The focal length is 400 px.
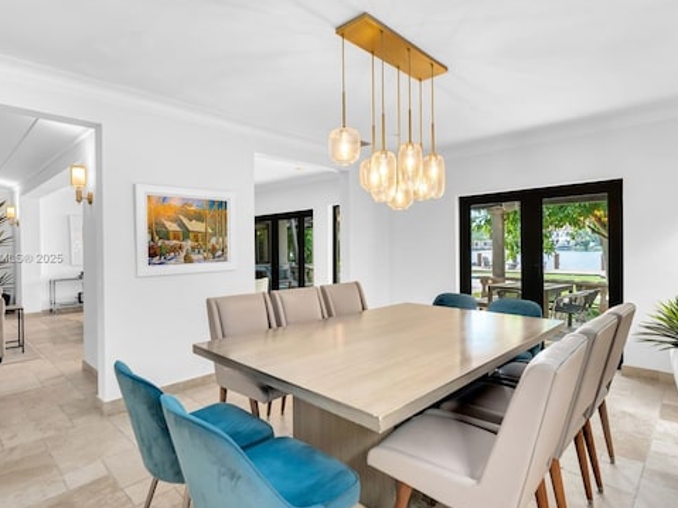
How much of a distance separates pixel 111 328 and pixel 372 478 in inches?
91.8

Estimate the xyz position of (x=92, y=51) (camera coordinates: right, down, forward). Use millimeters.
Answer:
(-1536, -1260, 2500)

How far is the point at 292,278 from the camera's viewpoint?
8.00 m

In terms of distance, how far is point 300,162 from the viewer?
15.0 feet

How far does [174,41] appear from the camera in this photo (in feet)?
7.91

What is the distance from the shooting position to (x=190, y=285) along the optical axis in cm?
360

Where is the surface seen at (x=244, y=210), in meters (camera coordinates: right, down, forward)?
(-0.94, -0.43, 3.97)

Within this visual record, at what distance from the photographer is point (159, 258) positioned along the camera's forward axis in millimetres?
3390

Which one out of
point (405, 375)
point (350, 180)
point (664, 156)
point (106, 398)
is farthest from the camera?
point (350, 180)

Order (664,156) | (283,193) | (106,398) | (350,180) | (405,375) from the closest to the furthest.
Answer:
(405,375) < (106,398) < (664,156) < (350,180) < (283,193)

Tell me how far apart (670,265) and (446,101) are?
254 centimetres

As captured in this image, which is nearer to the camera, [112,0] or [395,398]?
[395,398]

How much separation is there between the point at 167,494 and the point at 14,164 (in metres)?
5.59

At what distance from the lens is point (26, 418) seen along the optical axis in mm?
2974

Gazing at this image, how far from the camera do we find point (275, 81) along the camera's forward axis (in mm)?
2997

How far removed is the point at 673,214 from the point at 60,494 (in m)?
5.02

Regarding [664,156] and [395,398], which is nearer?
[395,398]

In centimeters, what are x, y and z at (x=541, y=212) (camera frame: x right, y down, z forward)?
(227, -46, 455)

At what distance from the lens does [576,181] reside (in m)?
4.25

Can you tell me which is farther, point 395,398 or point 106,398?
point 106,398

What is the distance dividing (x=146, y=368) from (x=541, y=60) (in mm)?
3751

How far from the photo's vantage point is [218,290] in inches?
150

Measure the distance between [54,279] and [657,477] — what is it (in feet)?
28.8
